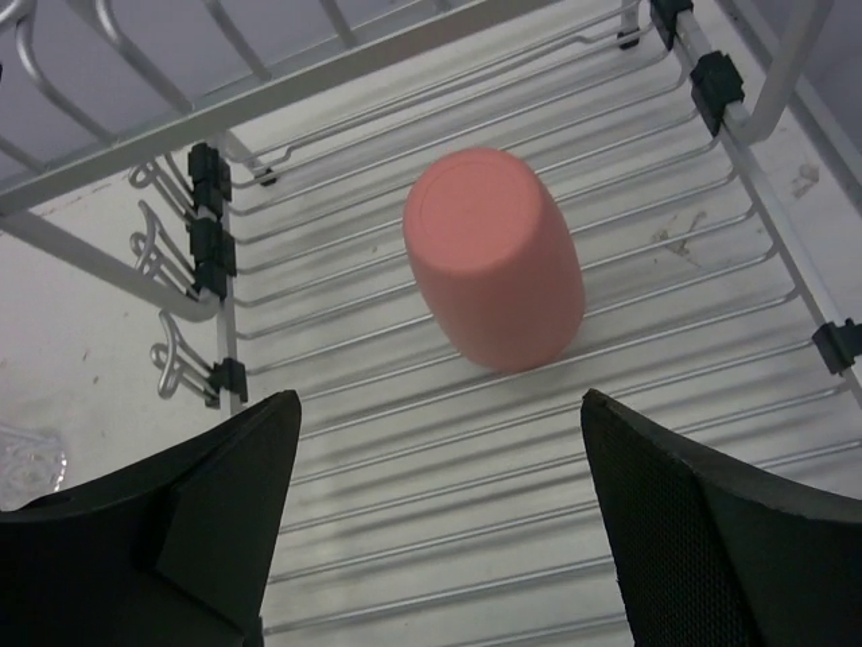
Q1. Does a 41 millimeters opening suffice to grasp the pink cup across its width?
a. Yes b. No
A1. b

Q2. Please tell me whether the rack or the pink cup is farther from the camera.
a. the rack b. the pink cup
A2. a

